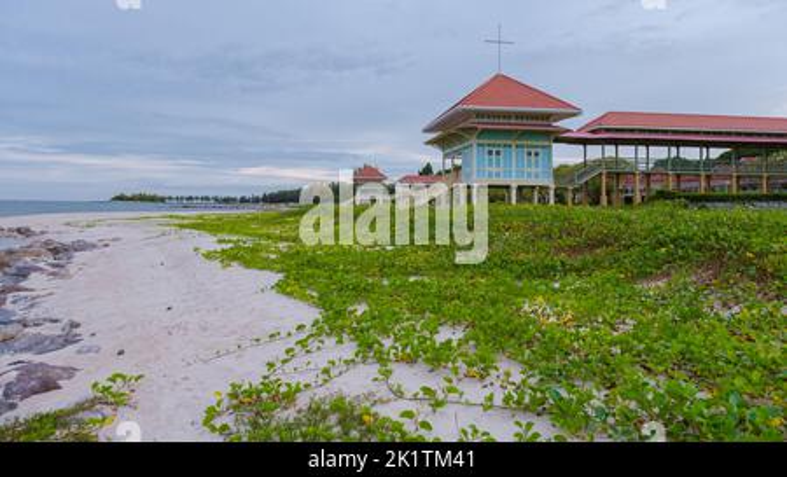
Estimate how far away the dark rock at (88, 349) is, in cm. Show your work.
Edge pixels: (76, 351), (100, 348)
Real size ≈ 33.5 cm
Apparent size = sqrt((100 - 76)^2 + (351 - 348)^2) = 24 px
Focal length ≈ 530 px
Depth = focal length * real size / apparent size = 530 * 33.5 / 24 = 739.8 cm
